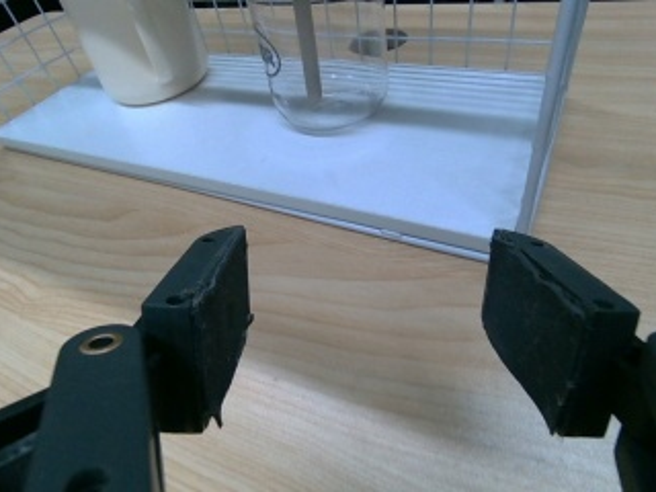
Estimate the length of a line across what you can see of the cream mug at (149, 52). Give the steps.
Actual size ≈ 8.1 cm
Opposite edges: (87, 52), (206, 52)
Size in pixels = 206 - 87 = 119 px
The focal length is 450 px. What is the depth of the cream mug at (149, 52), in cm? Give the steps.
Distance = focal length * actual size / size in pixels = 450 * 8.1 / 119 = 30.6 cm
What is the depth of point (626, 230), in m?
0.204
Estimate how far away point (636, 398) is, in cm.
6.9
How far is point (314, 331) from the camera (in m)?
0.193
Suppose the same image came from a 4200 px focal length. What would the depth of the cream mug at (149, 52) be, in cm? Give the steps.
Distance = focal length * actual size / size in pixels = 4200 * 8.1 / 119 = 285.9 cm
